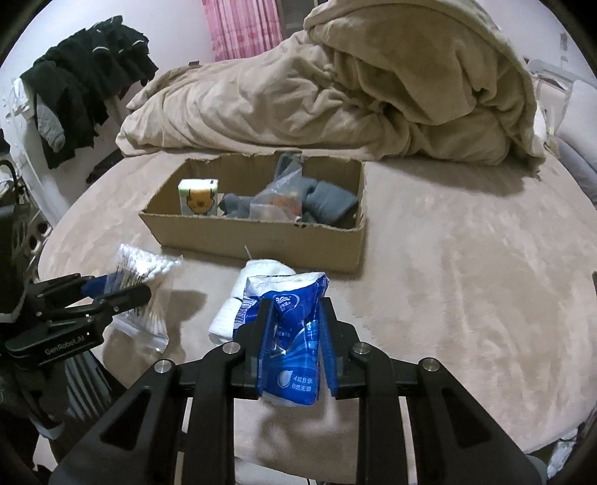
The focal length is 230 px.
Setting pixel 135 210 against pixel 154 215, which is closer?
pixel 154 215

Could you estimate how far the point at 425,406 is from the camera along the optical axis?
1.81 inches

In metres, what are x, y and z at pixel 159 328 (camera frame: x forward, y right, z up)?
(0.165, -0.117, -0.072)

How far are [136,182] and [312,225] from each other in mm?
512

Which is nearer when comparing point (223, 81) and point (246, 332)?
point (246, 332)

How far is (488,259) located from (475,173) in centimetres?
23.8

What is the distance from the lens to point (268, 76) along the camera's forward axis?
0.332 metres

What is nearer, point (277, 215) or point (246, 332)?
point (246, 332)

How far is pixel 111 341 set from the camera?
0.644 ft

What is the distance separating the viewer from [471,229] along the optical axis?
0.803ft

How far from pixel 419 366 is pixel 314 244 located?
0.489 feet

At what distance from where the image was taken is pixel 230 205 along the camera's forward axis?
268mm

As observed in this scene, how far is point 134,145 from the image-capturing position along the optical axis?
2.023 ft

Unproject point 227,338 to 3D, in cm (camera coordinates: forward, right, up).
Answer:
(17.2, -5.6, -7.7)

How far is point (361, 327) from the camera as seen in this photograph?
187 millimetres

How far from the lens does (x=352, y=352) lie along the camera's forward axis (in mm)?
71

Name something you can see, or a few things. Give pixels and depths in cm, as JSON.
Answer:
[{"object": "beige bed sheet", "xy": [466, 261], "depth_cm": 21.3}, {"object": "blue tissue pack", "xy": [293, 336], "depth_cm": 10.8}, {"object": "crumpled beige duvet", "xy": [336, 93], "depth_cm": 34.0}, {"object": "small carton", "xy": [198, 198], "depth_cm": 24.5}, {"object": "plastic bag", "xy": [278, 202], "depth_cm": 22.7}]

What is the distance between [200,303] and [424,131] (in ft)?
1.454
